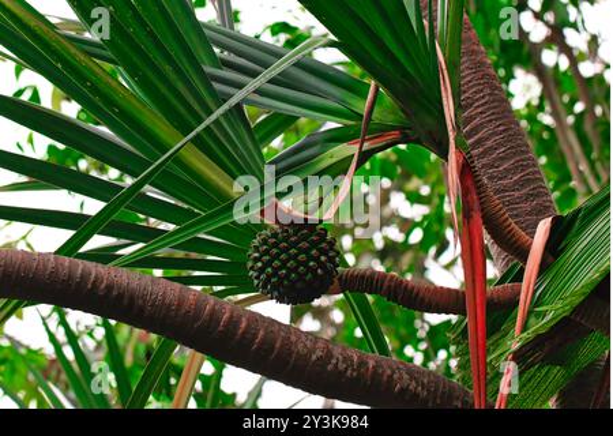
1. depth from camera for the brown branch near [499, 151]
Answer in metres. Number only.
2.83
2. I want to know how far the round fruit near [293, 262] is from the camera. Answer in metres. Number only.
2.28
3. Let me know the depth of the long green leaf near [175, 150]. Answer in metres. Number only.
2.00
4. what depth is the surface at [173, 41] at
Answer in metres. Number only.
2.40
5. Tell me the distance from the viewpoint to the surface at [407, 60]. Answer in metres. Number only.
2.34
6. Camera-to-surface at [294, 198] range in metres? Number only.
2.45
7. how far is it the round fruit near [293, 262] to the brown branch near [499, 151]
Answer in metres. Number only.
0.69
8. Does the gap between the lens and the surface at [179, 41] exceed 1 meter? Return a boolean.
true
